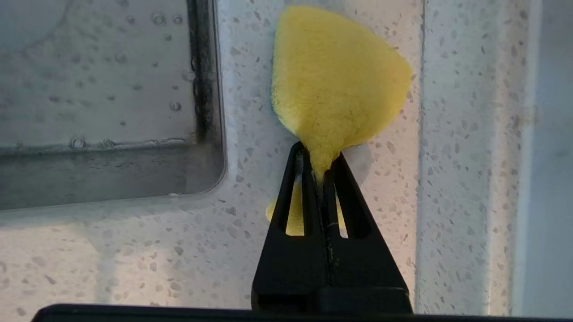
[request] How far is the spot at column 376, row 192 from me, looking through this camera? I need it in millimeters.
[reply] The depth is 153 mm.
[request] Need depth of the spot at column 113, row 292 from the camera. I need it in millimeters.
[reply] About 142 mm.
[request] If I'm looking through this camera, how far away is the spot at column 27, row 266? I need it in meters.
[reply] Maybe 0.135 m.
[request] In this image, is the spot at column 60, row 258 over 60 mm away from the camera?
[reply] Yes.
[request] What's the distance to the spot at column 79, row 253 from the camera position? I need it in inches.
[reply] Roughly 5.4 in from the viewpoint.
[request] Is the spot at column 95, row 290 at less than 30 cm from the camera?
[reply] Yes.
